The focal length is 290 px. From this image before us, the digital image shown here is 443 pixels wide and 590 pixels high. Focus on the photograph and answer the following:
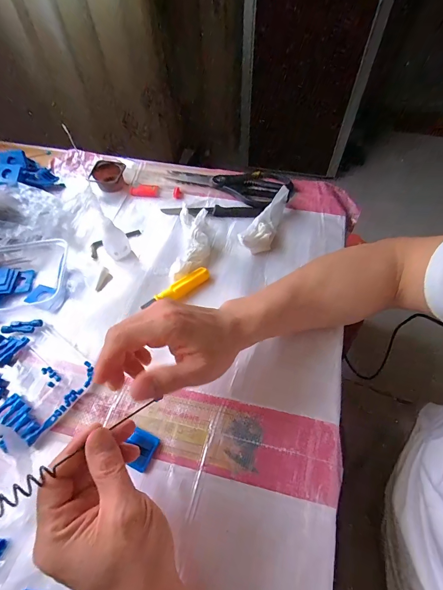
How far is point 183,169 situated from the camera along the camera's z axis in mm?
551

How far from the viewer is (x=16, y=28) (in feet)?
2.692

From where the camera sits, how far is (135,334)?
223 mm

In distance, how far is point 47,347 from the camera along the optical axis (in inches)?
13.91

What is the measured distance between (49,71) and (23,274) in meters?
0.822

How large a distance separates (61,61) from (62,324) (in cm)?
89.8

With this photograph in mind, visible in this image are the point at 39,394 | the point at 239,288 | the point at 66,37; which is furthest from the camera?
the point at 66,37

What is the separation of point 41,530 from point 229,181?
496mm

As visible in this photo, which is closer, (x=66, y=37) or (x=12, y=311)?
(x=12, y=311)

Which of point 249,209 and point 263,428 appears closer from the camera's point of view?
point 263,428

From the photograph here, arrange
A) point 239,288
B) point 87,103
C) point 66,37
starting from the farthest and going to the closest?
point 87,103, point 66,37, point 239,288

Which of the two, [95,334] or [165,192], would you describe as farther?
[165,192]

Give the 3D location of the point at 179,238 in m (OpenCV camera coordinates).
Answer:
(-0.061, -0.081, 0.429)

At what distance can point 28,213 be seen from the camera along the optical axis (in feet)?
1.476

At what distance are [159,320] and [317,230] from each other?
0.329 meters

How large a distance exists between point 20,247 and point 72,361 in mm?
192

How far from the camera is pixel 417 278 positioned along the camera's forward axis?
0.327 metres

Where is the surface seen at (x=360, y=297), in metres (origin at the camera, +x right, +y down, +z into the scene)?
(0.155, 0.004, 0.322)

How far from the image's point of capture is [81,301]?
397 millimetres

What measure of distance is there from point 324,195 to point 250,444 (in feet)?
1.348

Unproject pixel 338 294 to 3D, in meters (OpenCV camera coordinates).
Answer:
(0.128, 0.001, 0.317)

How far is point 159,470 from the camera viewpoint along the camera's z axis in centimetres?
27.8

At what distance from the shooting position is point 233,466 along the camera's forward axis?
0.900 feet
